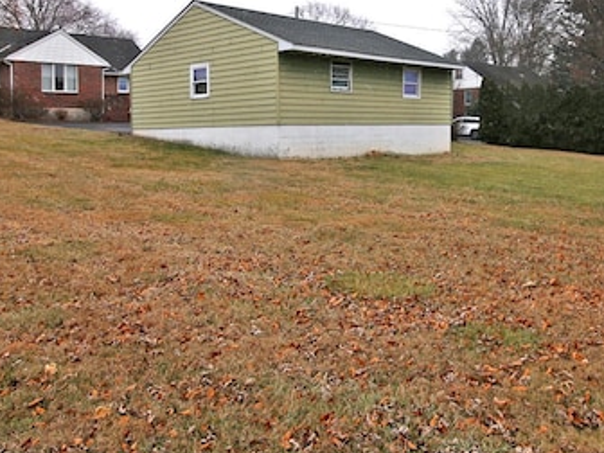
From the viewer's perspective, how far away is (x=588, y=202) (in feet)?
33.9

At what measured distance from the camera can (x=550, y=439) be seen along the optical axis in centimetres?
311

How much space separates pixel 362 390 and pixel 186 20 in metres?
15.7

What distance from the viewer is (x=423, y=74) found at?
19286mm

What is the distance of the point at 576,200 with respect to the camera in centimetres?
1048

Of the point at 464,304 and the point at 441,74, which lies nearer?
the point at 464,304

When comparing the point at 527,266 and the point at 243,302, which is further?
the point at 527,266

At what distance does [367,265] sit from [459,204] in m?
4.36

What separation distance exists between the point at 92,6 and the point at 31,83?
2693cm

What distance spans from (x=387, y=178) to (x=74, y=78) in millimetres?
20153

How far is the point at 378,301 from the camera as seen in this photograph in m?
5.08

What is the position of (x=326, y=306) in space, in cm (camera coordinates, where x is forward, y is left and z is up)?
(494, -21, -65)

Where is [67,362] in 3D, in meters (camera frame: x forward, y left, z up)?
(3.85, 1.49, -0.85)

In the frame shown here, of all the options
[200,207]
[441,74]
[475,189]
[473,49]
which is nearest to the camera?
[200,207]

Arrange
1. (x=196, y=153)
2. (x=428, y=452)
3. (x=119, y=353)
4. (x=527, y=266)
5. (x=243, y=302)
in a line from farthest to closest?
1. (x=196, y=153)
2. (x=527, y=266)
3. (x=243, y=302)
4. (x=119, y=353)
5. (x=428, y=452)

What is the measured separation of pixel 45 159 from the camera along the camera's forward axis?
511 inches

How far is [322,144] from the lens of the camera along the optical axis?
16178mm

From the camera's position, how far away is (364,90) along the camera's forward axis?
17.3m

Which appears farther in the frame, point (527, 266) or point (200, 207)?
point (200, 207)

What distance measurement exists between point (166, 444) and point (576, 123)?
26054 millimetres

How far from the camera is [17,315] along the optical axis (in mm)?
4554

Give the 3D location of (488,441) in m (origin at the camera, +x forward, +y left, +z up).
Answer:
(3.10, -0.96, -1.10)

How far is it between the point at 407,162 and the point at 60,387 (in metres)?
13.9
